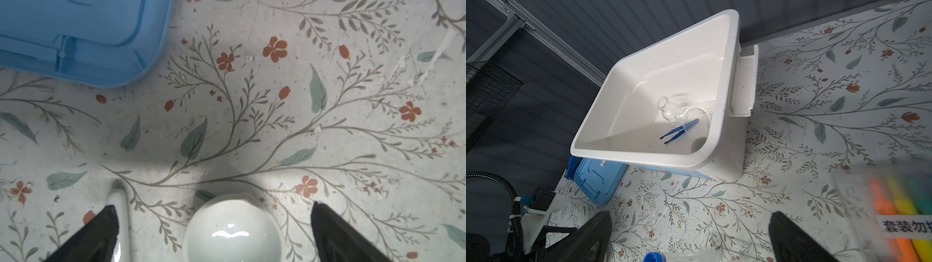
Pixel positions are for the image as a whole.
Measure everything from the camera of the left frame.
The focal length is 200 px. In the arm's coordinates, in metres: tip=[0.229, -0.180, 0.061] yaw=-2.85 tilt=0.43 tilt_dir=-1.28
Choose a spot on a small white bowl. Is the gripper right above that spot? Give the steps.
Small white bowl: pixel (233, 239)
Spot straight below the gripper: (213, 173)
Offset right in the picture ≈ 0.014 m
Offset up in the picture ≈ -0.043 m
Picture right, in the arm's axes = (cos(yaw), sin(yaw)) = (cos(-2.85), sin(-2.85)) = (-0.958, -0.287)
Picture up, in the arm's axes = (-sin(yaw), cos(yaw)) = (0.287, -0.958)
Move = offset right × picture right + offset up × picture up = 0.014 × (-0.958, -0.287) + (-0.043) × (0.287, -0.958) = (-0.026, 0.037) m
Target = tip + move = (0.229, -0.180) + (-0.026, 0.037) = (0.203, -0.143) m
Distance to move = √((-0.026)² + 0.037²) = 0.045 m
Lined up (within 0.02 m)? 0.045 ≥ 0.02, so no
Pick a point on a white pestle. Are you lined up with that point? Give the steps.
White pestle: pixel (122, 201)
Spot straight below the gripper: (213, 173)
Offset right in the picture ≈ -0.064 m
Offset up in the picture ≈ -0.016 m
Picture right, in the arm's axes = (cos(yaw), sin(yaw)) = (cos(-2.85), sin(-2.85)) = (-0.958, -0.287)
Picture up, in the arm's axes = (-sin(yaw), cos(yaw)) = (0.287, -0.958)
Move = offset right × picture right + offset up × picture up = -0.064 × (-0.958, -0.287) + (-0.016) × (0.287, -0.958) = (0.057, 0.034) m
Target = tip + move = (0.229, -0.180) + (0.057, 0.034) = (0.286, -0.146) m
Distance to move = √(0.057² + 0.034²) = 0.066 m
Lined up (within 0.02 m)? 0.066 ≥ 0.02, so no
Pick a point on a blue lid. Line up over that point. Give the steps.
Blue lid: pixel (38, 3)
Spot straight below the gripper: (213, 173)
Offset right in the picture ≈ -0.119 m
Offset up in the picture ≈ 0.113 m
Picture right, in the arm's axes = (cos(yaw), sin(yaw)) = (cos(-2.85), sin(-2.85)) = (-0.958, -0.287)
Picture up, in the arm's axes = (-sin(yaw), cos(yaw)) = (0.287, -0.958)
Move = offset right × picture right + offset up × picture up = -0.119 × (-0.958, -0.287) + 0.113 × (0.287, -0.958) = (0.146, -0.074) m
Target = tip + move = (0.229, -0.180) + (0.146, -0.074) = (0.375, -0.254) m
Distance to move = √(0.146² + (-0.074)²) = 0.164 m
Lined up before moving (within 0.02 m)? 0.164 ≥ 0.02, so no
